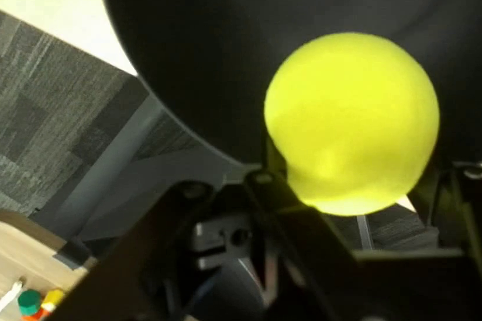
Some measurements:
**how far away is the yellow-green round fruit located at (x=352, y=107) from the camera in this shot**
0.14 meters

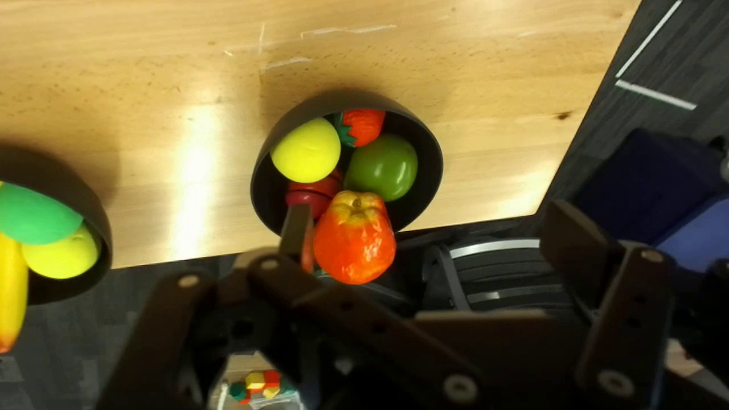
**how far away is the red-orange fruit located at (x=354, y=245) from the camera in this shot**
0.35 meters

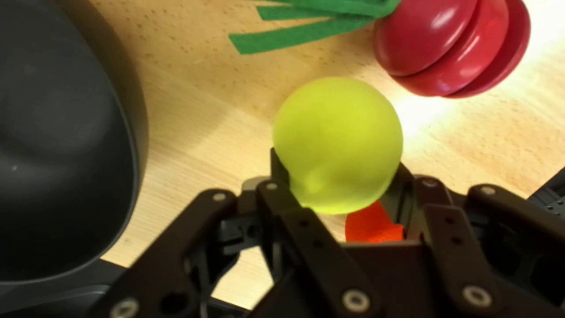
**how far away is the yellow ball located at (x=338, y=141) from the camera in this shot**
0.14 meters

